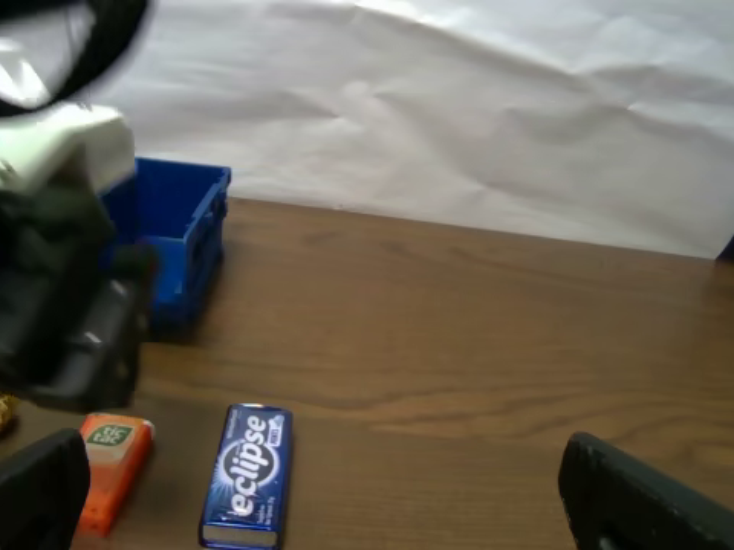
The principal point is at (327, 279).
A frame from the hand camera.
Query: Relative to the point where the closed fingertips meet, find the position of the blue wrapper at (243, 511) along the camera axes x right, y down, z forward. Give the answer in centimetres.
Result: (-4.0, 7.9, 13.6)
